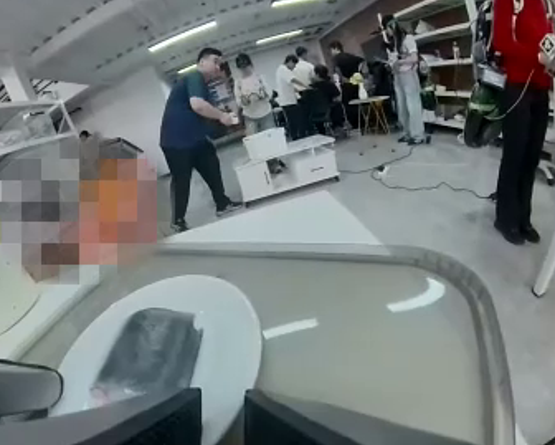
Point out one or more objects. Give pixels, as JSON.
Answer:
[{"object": "plate", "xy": [207, 318]}]

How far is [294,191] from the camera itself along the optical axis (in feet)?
8.89

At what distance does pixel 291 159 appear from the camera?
100.29 inches

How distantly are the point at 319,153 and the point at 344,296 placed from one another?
8.026 ft

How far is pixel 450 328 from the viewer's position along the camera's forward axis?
0.18m

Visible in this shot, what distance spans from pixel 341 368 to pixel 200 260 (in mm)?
276

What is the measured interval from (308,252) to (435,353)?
19.5cm

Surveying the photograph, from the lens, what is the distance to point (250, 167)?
2511 mm

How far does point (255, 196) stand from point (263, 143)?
0.54 m

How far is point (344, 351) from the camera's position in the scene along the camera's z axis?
7.52 inches

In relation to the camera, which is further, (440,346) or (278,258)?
(278,258)

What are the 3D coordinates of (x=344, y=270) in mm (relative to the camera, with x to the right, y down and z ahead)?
(77, 53, 285)

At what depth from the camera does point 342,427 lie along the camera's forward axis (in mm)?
64

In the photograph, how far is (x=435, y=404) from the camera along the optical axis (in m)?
0.14

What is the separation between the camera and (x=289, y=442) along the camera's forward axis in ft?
0.21

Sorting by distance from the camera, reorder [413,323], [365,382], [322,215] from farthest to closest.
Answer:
[322,215] → [413,323] → [365,382]

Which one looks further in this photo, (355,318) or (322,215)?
(322,215)

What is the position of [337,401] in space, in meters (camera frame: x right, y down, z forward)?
(0.049, 0.124, 0.152)
